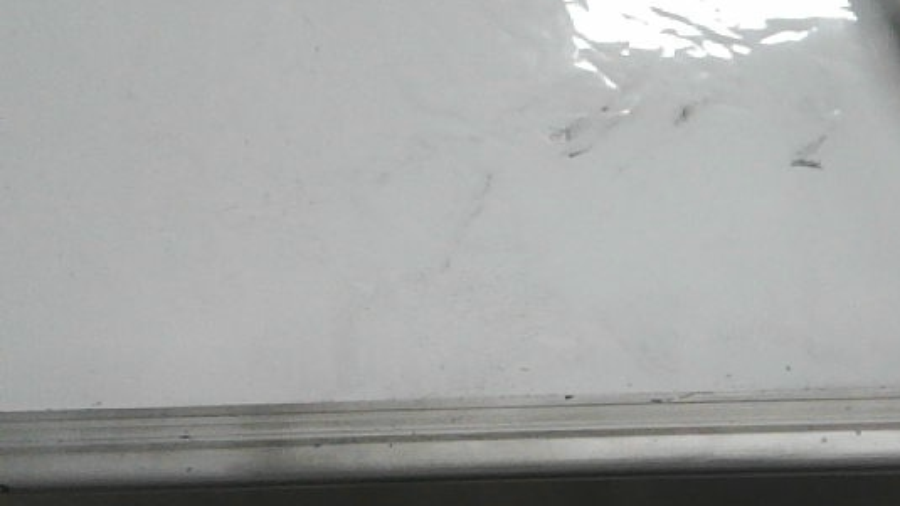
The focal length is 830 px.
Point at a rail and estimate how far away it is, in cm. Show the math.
Pixel: (539, 436)
Opposite edges: (537, 403), (539, 472)
Span in the image = √((539 − 537)² + (472 − 403)²) = 69 px
Real span ≈ 1.7 cm
Distance = focal length × real span / span in the image = 830 × 1.7 / 69 = 20.4 cm
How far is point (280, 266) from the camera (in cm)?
21.0
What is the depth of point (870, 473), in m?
0.203
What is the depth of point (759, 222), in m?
0.210
